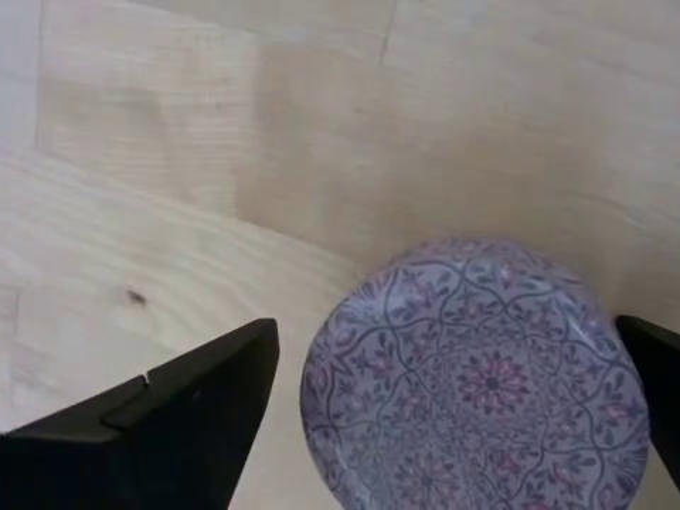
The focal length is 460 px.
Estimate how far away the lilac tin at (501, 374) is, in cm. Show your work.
True span ~ 5.8 cm
Edges: (302, 374), (638, 374)
Apparent span = 638 - 302 = 336 px
Distance from the camera = focal length * true span / apparent span = 460 * 5.8 / 336 = 7.9 cm
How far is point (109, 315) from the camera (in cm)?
15.1
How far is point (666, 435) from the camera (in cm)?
8.9
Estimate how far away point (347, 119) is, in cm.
11.7
